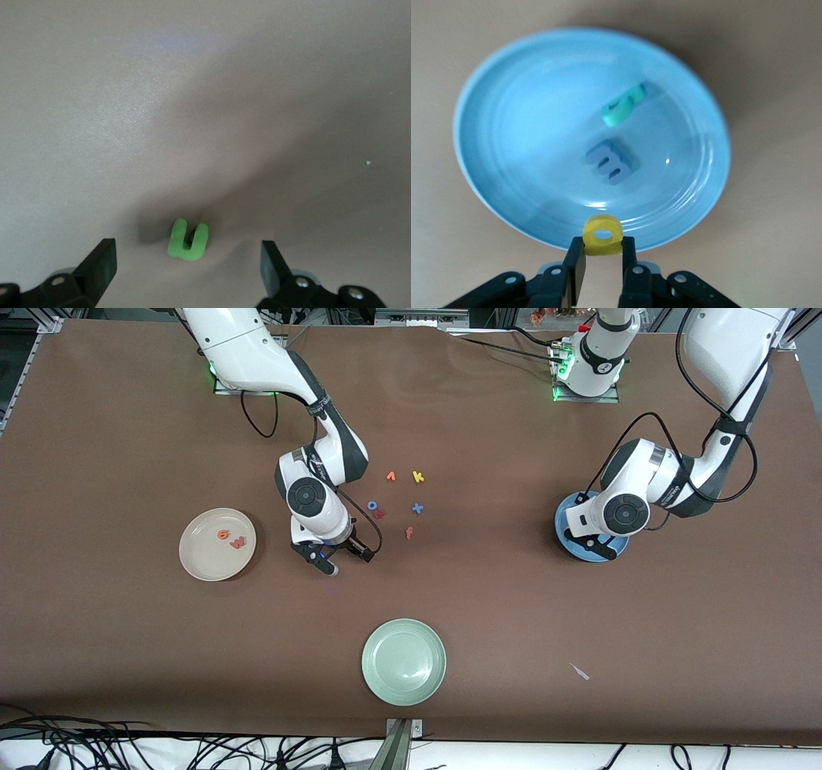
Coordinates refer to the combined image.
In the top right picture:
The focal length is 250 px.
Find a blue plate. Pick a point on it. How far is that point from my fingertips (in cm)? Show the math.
Where the fingertips would meet: pixel (602, 250), depth ≈ 16.4 cm
Blue plate: pixel (493, 83), depth ≈ 16.1 cm
Forward = object depth - fingertip depth = 16.1 - 16.4 = -0.3 cm
Right of the fingertips ≈ -7.1 cm
Down from the fingertips ≈ -11.0 cm
Straight-line distance = √(forward² + right² + down²) = √((-0.3)² + (-7.1)² + (-11.0)²) = 13.1 cm
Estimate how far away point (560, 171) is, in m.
0.206
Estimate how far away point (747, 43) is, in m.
0.152
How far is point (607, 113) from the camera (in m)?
0.161
